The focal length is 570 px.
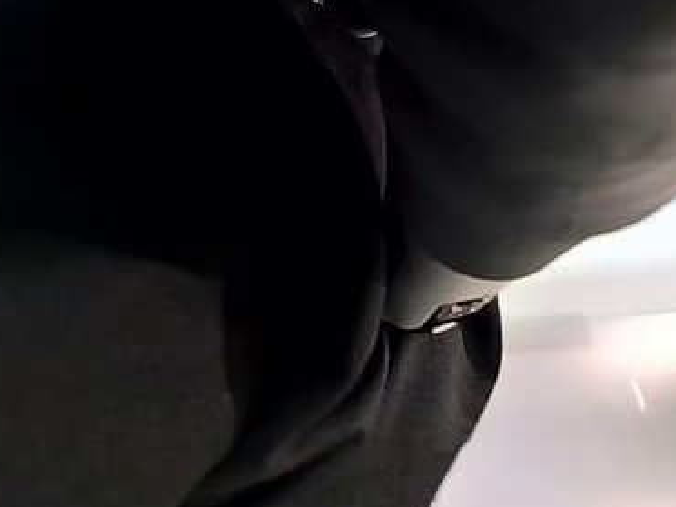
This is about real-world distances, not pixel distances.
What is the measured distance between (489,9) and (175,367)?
74 millimetres

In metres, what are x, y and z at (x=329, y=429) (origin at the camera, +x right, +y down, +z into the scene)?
(-0.002, 0.032, 0.105)

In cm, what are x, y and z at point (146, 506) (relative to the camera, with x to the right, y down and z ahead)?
(-3.1, 4.0, 9.2)

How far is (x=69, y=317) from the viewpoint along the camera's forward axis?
0.304 feet

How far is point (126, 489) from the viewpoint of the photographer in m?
0.091

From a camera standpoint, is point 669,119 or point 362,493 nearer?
point 669,119

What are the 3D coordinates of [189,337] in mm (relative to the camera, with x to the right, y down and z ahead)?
(-26, 15, 100)

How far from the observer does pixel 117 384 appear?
0.305 ft

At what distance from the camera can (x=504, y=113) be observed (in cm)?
7.5

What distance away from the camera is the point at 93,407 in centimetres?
9.1

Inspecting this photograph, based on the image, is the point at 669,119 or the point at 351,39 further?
the point at 351,39

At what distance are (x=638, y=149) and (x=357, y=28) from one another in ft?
0.188

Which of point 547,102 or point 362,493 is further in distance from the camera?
point 362,493

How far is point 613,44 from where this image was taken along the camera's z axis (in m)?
0.062

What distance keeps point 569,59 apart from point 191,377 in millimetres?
76

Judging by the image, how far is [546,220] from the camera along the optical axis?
0.300 ft

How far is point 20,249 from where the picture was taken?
0.092 meters

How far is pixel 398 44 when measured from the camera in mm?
76

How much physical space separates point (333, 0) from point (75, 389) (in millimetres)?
82

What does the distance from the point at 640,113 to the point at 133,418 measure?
0.283ft
